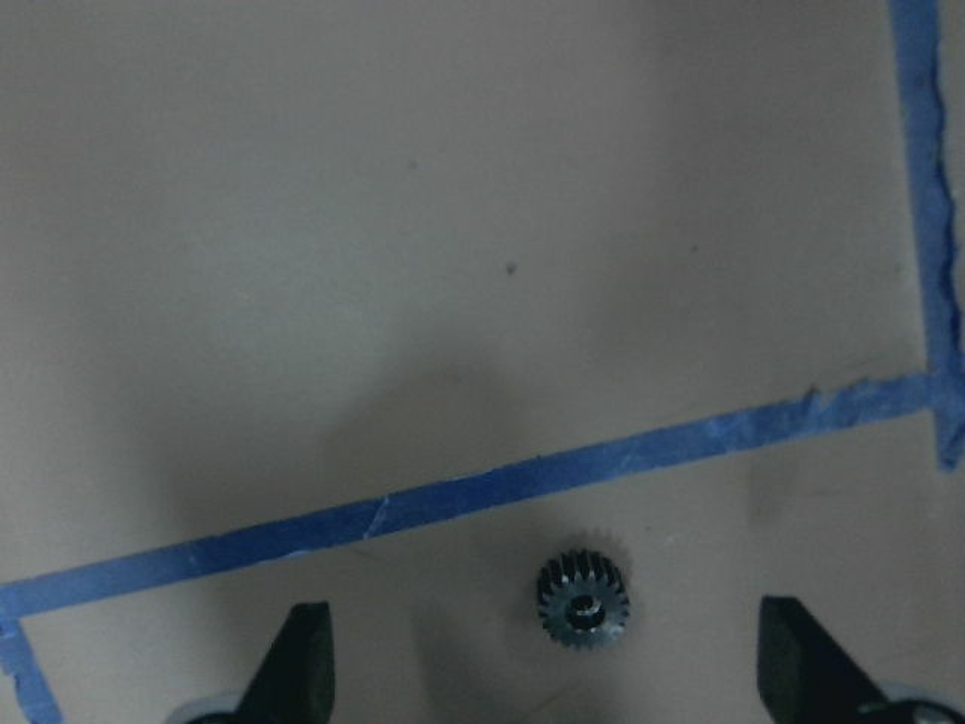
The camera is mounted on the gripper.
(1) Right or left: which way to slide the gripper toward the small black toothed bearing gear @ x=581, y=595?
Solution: Right.
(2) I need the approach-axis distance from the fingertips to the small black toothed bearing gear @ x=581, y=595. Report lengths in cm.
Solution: About 1cm.
